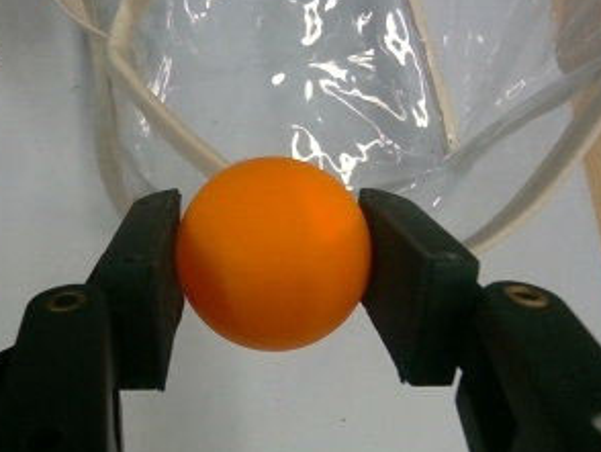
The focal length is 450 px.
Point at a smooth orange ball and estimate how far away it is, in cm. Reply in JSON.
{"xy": [272, 254], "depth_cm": 8.7}
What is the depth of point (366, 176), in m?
0.328
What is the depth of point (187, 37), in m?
0.343
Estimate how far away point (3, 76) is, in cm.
34.5
